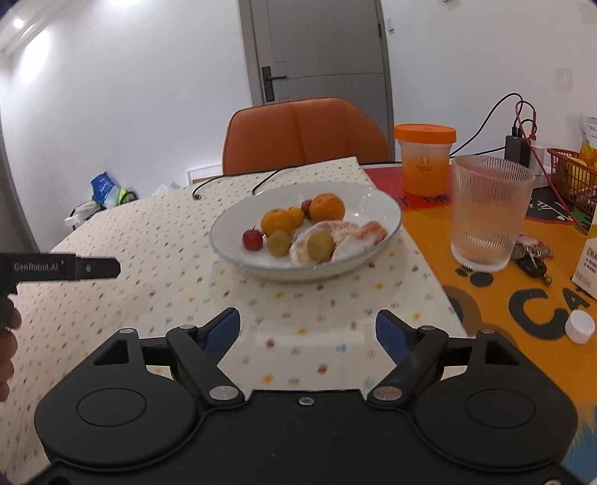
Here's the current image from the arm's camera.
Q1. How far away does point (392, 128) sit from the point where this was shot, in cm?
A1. 166.9

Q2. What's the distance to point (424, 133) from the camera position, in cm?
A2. 35.3

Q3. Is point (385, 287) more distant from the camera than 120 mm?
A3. Yes

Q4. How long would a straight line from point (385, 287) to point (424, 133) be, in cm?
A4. 25.1

